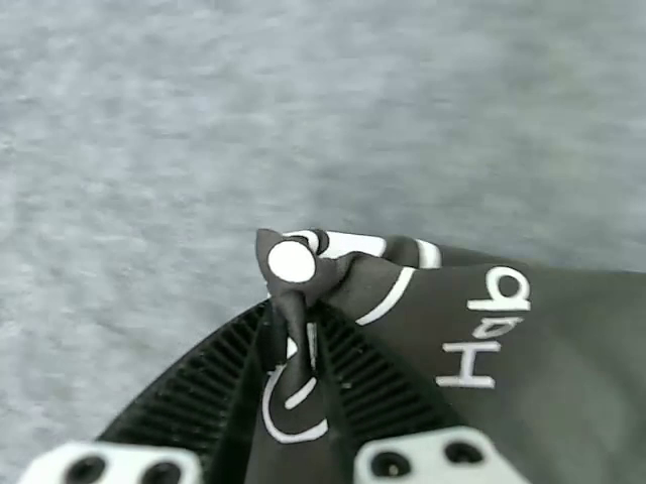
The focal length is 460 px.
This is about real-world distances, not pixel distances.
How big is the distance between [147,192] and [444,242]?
3.98 inches

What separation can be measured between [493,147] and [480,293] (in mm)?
50

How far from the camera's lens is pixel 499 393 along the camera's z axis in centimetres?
13.7

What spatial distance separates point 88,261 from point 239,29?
89 millimetres

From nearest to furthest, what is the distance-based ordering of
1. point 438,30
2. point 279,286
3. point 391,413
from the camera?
point 391,413 → point 279,286 → point 438,30

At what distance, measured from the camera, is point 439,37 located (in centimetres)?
14.3

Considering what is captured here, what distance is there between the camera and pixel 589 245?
0.550 ft

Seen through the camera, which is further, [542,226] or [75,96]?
[542,226]

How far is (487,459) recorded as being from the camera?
75 mm

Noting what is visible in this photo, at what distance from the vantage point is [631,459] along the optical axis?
5.14 inches

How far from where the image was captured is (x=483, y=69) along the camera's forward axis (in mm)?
147

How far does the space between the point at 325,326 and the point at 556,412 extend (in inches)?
3.01

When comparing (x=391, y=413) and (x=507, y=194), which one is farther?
(x=507, y=194)

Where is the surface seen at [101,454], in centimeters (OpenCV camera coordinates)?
(-3.4, 3.5, 7.4)

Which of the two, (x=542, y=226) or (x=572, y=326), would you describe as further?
(x=542, y=226)

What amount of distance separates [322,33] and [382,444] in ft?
0.40

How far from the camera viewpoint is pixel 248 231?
6.14 inches

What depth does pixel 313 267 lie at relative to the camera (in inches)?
4.77

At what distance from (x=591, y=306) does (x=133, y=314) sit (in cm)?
14.4

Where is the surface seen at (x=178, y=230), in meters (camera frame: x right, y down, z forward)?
(-0.044, -0.002, 0.153)

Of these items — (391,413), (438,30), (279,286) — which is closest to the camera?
(391,413)

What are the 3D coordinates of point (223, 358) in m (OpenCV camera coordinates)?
(-0.019, 0.027, 0.101)

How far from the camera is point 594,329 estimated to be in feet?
0.44
